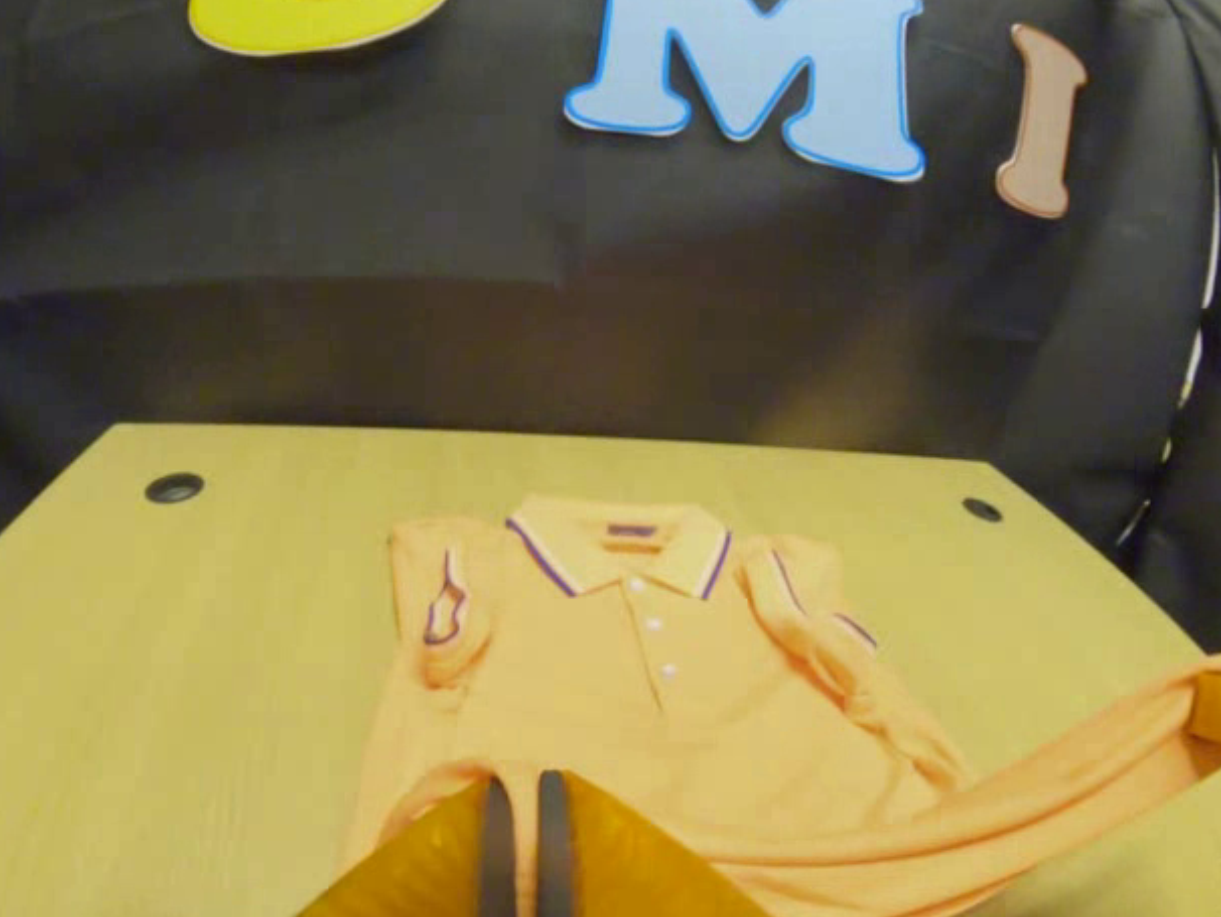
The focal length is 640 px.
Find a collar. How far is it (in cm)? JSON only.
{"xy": [571, 533], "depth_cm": 52.3}
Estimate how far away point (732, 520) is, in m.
0.573
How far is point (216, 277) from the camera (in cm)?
61.2
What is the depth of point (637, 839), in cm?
11.2
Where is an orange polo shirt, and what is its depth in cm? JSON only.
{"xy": [633, 643], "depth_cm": 41.3}
